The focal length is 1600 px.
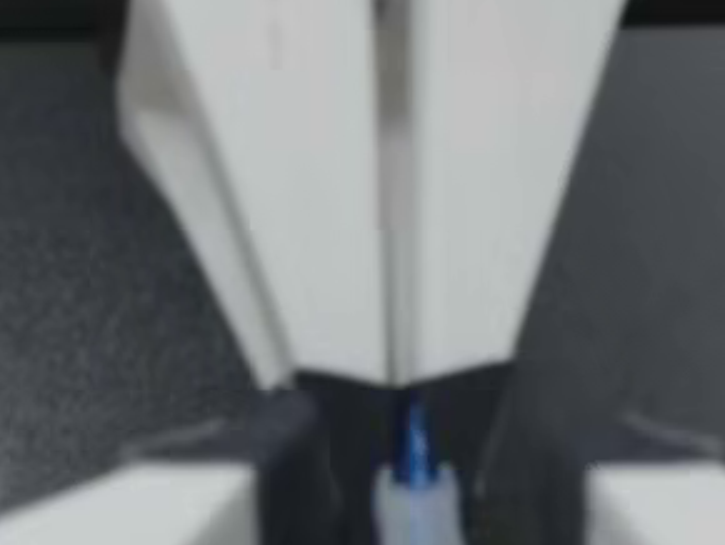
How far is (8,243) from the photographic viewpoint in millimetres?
354

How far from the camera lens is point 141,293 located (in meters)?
0.350

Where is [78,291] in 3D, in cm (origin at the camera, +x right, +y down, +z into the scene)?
(-6.2, 0.4, 34.9)

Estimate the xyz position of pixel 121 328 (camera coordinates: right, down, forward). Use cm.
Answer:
(-5.2, 1.2, 34.5)

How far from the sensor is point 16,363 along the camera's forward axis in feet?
1.111

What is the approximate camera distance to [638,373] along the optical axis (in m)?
0.351

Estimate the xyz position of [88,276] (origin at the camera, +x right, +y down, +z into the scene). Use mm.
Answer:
(-60, 1, 352)

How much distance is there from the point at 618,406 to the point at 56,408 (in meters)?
0.121

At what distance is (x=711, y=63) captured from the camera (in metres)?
0.402

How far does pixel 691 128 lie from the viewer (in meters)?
0.390

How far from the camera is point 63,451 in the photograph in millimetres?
328

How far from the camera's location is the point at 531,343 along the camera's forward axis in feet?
1.160

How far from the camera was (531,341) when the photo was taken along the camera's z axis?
1.162 feet
